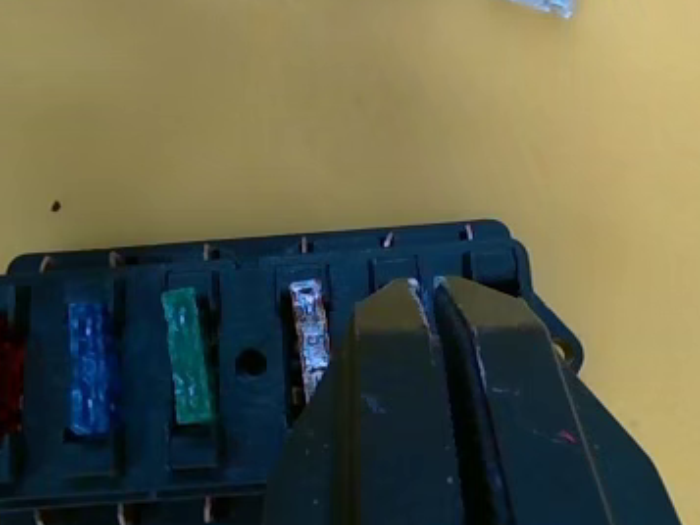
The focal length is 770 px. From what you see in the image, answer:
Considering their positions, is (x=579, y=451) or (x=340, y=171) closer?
(x=579, y=451)

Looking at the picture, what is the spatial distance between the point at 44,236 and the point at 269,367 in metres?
0.060

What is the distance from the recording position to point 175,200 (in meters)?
0.152

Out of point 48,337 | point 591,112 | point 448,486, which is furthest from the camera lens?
point 591,112

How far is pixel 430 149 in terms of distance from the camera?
15.4cm

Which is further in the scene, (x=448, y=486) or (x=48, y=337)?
(x=48, y=337)

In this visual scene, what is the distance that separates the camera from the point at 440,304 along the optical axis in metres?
0.097

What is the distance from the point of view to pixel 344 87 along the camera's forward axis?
0.158 m

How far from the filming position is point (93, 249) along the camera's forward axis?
0.453 ft

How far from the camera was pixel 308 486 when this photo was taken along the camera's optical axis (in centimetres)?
6.6

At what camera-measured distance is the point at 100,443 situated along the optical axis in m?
0.116

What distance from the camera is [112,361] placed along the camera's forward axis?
0.119 m

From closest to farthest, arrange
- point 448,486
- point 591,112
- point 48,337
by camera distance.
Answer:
point 448,486
point 48,337
point 591,112

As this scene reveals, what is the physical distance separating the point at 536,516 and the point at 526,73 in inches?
4.59

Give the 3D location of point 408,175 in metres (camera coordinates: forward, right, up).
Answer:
(0.153, 0.012, 0.017)

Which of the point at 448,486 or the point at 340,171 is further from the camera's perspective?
the point at 340,171

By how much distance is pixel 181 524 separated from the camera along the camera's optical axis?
0.126 m

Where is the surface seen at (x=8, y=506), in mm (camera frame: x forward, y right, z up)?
(117, -52, -37)

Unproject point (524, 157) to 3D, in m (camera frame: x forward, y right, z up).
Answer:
(0.154, 0.035, 0.021)

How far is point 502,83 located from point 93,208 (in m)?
0.087
